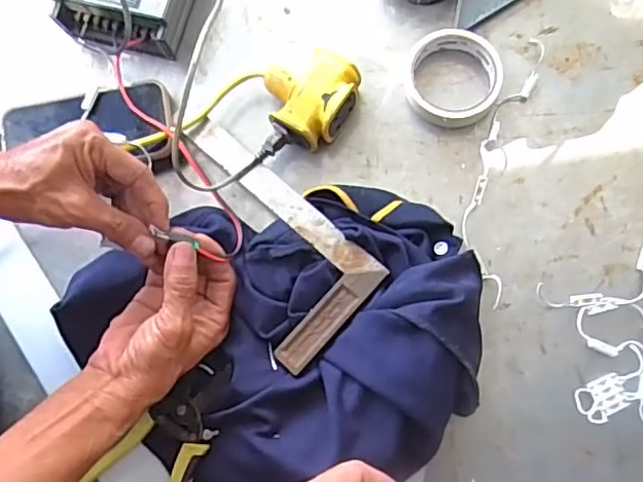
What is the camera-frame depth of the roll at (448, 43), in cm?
57.7
